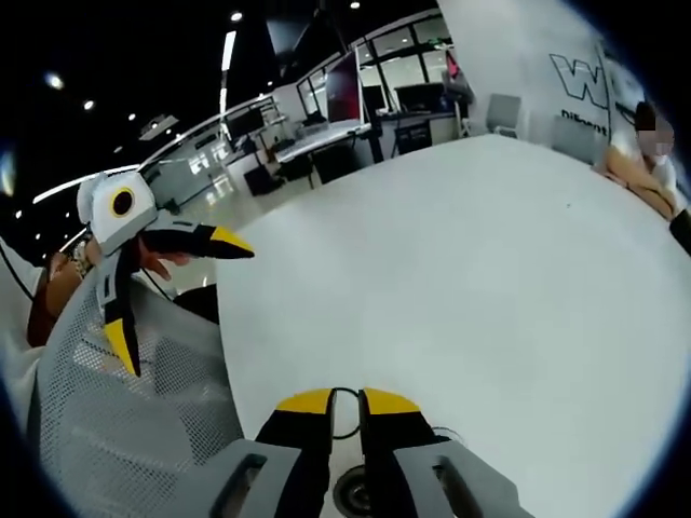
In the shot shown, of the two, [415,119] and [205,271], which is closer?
[415,119]

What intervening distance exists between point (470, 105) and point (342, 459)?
2.601m

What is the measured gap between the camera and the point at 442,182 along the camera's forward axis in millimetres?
412

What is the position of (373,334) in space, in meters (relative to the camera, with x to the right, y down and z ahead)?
(0.023, 0.054, 0.204)

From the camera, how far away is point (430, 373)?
16.2 centimetres

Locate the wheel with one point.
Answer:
(352, 493)

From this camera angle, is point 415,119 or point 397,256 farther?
point 415,119

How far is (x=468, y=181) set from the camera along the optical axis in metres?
0.394

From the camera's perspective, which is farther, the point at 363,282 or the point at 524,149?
the point at 524,149

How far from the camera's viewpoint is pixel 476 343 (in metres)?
0.167

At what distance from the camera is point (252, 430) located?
0.502ft

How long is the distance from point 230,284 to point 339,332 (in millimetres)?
213

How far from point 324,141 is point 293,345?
0.510m

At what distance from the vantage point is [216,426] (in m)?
0.158

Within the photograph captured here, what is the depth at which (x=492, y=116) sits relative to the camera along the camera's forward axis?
55.31 inches

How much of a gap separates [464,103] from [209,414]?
8.789 feet

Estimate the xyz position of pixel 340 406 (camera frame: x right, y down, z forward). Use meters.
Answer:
(-0.006, 0.104, 0.160)

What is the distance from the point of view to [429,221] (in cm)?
31.7
